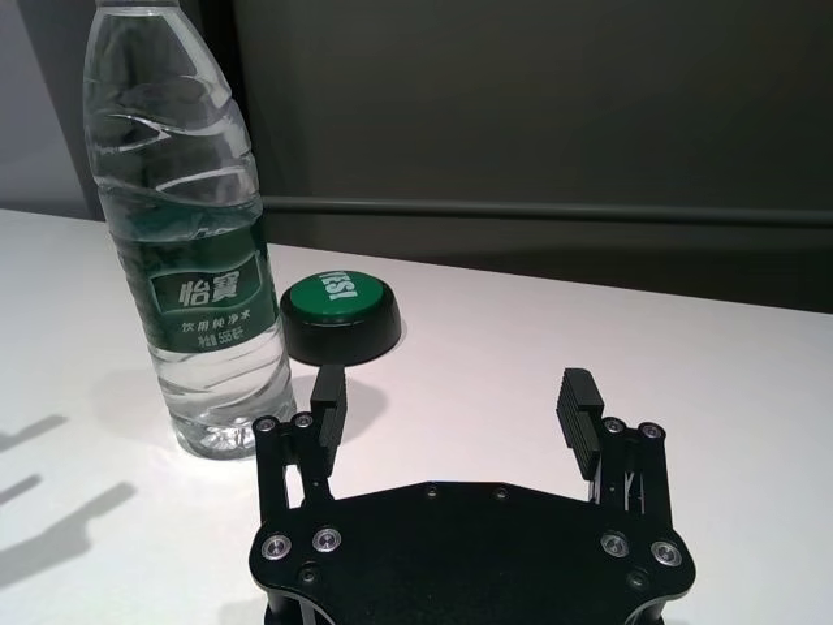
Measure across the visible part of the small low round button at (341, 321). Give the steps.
Actual span ≈ 6.6 cm
Endpoints: (333, 271), (349, 366)
Apparent span = sqrt((349 - 333)^2 + (366 - 271)^2) = 96 px
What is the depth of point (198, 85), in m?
0.18
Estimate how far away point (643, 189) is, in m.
0.84
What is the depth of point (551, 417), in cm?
28.5
